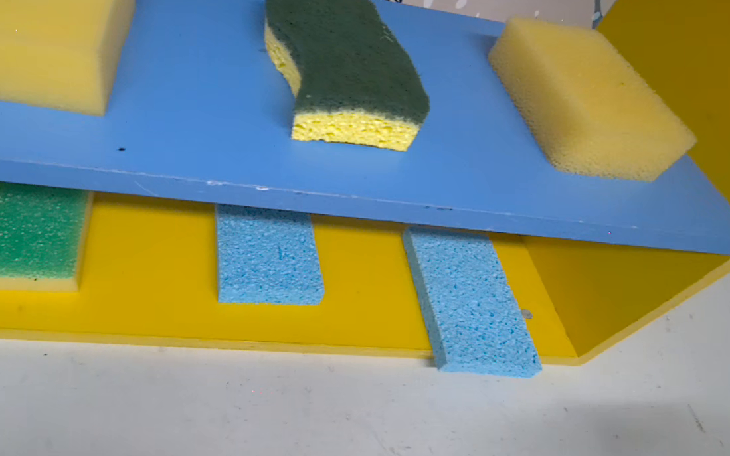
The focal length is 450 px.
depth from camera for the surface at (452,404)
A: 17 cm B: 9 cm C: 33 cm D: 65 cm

C

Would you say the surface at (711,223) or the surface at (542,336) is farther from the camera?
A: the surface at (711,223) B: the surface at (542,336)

B

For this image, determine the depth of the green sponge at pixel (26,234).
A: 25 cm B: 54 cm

A

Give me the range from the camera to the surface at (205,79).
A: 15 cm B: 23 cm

B

